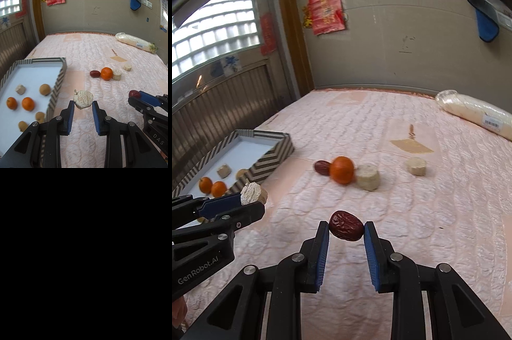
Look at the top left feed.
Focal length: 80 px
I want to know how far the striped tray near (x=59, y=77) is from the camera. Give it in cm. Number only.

17.7

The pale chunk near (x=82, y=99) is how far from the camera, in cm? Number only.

11.9

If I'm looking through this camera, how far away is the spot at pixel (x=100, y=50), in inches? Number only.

12.8

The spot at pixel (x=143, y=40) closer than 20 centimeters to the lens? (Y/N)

N.

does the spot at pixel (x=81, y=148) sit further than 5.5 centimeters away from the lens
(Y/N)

Y.

